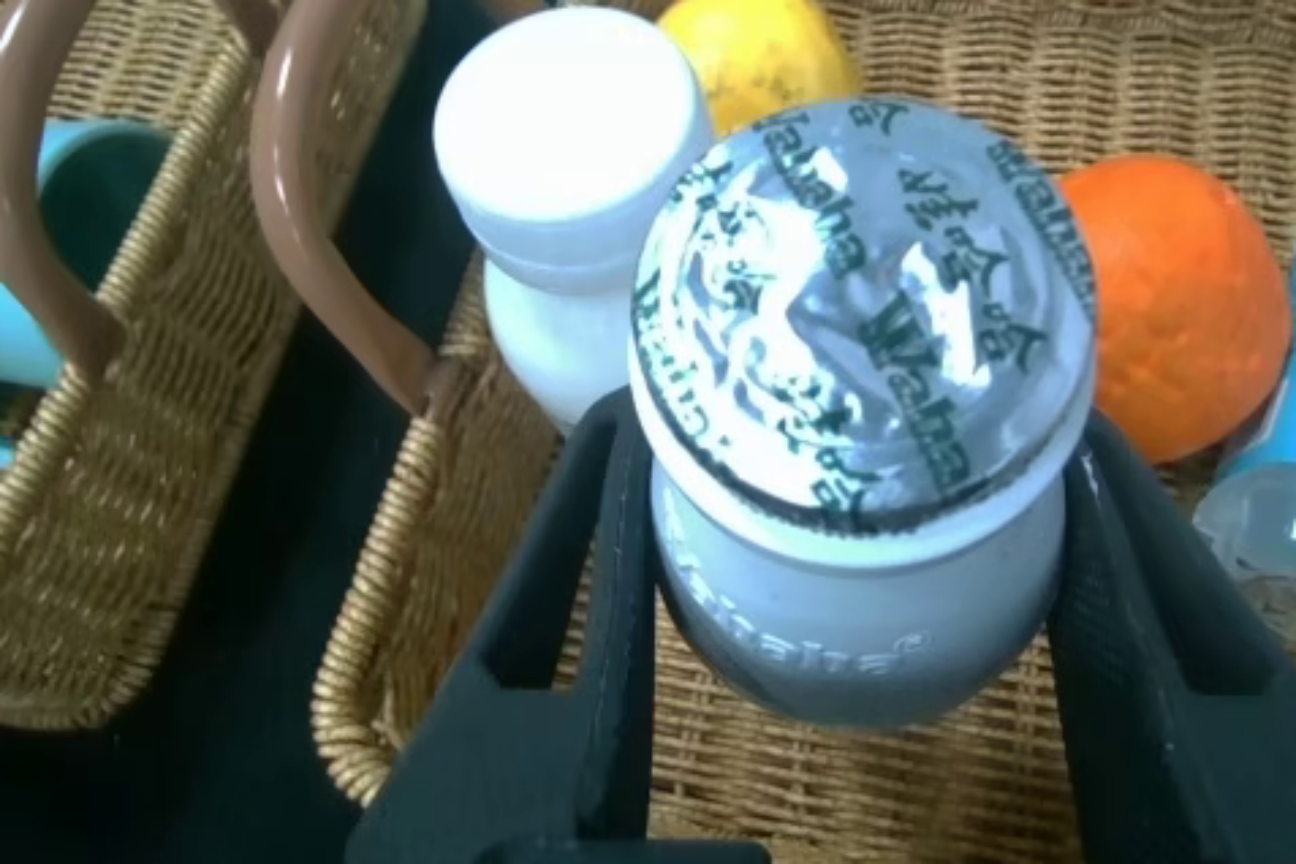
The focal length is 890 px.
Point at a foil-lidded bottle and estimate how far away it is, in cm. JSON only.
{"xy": [862, 422], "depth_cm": 6.6}
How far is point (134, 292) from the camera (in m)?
0.233
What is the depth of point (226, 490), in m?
0.278
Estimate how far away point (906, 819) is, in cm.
22.8
